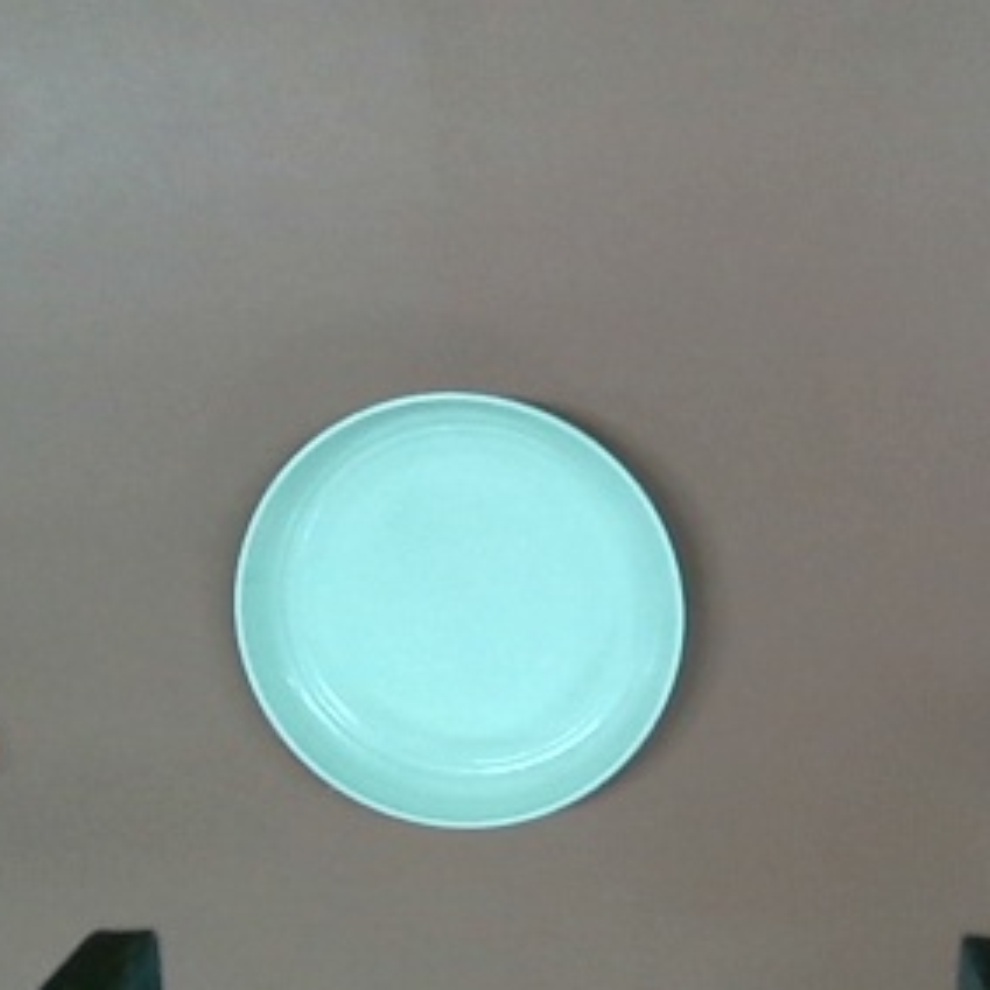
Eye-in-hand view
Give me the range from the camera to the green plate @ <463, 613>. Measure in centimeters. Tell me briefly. About 61.5 cm.
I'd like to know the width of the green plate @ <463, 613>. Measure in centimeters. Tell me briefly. 20.0 cm or so.
